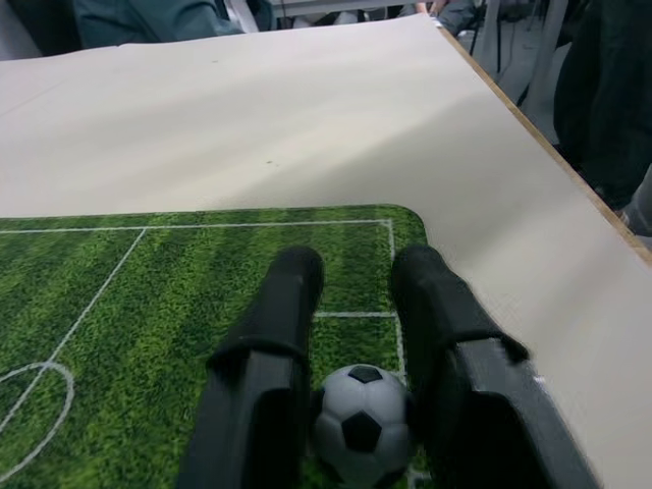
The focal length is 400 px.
Prompt: Work out how far the spot at pixel x=442, y=56 is from the ball at x=359, y=425.
A) 86 millimetres B) 180 millimetres C) 777 millimetres D) 374 millimetres
Response: D

Prompt: Estimate the camera's range to the ball at x=359, y=425.
A) 113 millimetres B) 72 millimetres
Response: B

Prompt: How much distance separates the camera from the spot at pixel x=289, y=255?
A) 203 millimetres B) 94 millimetres C) 20 millimetres D) 44 millimetres
Response: B

Prompt: how far away is the spot at pixel x=487, y=193 from the camera in this shot
A) 575 millimetres B) 316 millimetres C) 173 millimetres D) 1049 millimetres
Response: C

Prompt: Please give distance of the spot at pixel x=487, y=193 from the spot at pixel x=289, y=255.
A) 243 millimetres B) 114 millimetres
Response: B

Prompt: Less than 500 millimetres from the camera: is that where the spot at pixel x=157, y=146 is?
A) Yes B) No
Response: A

